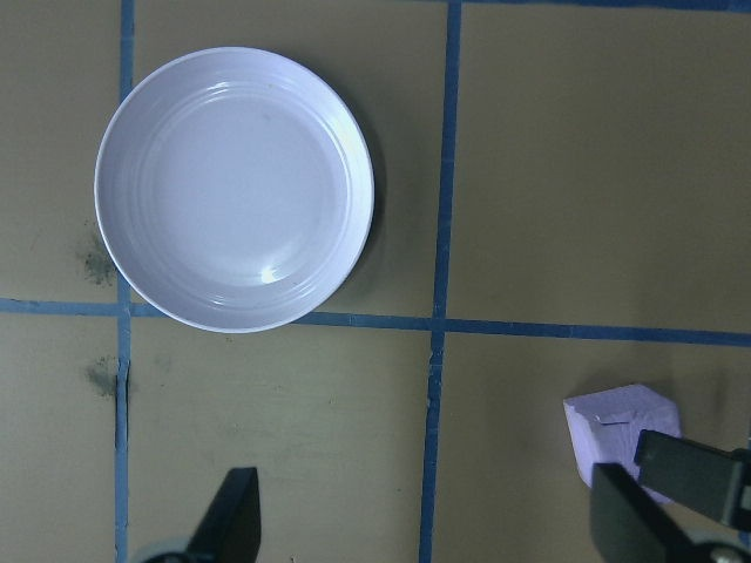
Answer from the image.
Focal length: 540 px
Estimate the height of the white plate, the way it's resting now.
approx. 2.4 centimeters
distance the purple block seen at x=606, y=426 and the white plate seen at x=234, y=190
approx. 30.7 centimeters
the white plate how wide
approx. 19.8 centimeters
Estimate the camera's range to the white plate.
approx. 40.5 centimeters
